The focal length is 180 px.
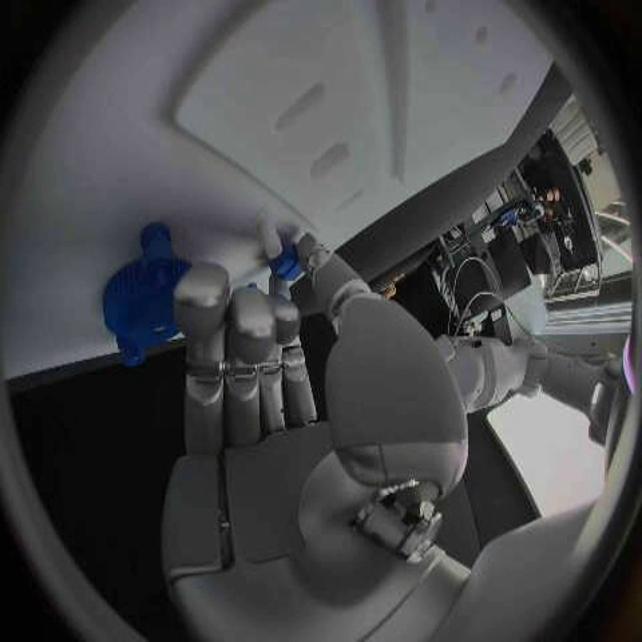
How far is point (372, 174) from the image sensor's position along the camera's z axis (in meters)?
0.091

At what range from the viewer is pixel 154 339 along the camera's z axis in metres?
0.081

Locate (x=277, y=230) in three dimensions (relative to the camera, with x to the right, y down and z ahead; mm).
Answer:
(-24, -46, 108)

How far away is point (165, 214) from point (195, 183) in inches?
0.66

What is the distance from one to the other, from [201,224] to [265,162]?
0.039m

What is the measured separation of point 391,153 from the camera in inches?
3.11

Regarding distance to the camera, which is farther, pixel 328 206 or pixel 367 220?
pixel 367 220

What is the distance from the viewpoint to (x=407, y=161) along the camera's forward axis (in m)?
0.091

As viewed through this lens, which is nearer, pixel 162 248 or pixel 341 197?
pixel 162 248

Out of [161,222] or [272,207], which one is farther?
[272,207]

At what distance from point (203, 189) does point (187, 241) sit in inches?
1.07

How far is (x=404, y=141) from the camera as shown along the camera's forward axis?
7.3 cm

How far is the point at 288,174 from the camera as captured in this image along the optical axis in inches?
2.53

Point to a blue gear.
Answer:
(141, 298)

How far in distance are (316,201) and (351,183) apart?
2.2cm

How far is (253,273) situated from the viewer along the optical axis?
5.48 inches

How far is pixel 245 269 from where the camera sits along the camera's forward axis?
0.127 metres

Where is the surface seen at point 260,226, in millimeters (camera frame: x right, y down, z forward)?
(-31, -42, 92)
